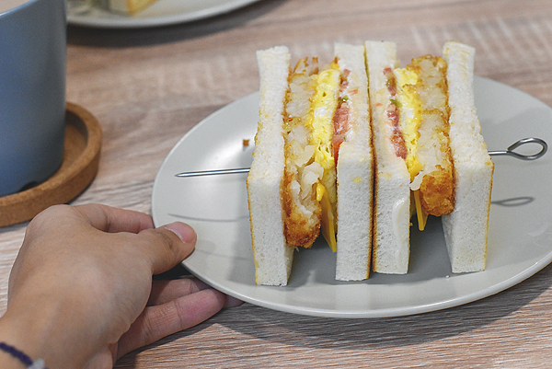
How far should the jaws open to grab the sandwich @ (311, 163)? 2.3 inches
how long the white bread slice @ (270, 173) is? 4.5 inches
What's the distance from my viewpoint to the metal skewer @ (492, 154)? 17.6 inches
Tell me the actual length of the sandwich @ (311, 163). 4.5 inches
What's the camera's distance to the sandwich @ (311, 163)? 16.8 inches
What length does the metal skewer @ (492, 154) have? 7.7 inches
